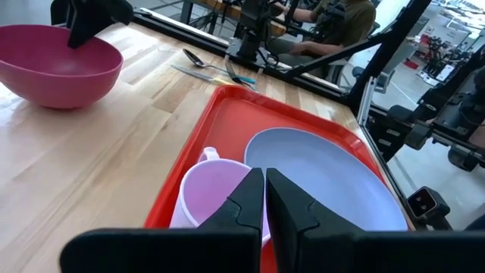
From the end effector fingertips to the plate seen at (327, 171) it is 0.355 m.
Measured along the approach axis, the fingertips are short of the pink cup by 0.113 m.
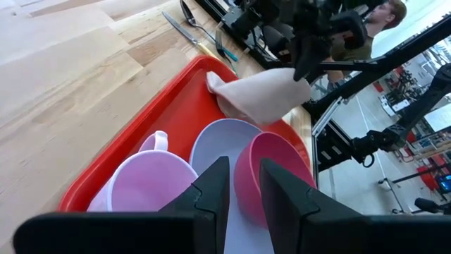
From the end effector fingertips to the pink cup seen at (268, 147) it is 0.275 m.
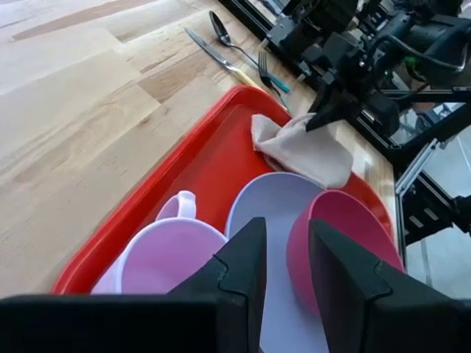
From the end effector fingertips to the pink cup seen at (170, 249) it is 0.148 m.
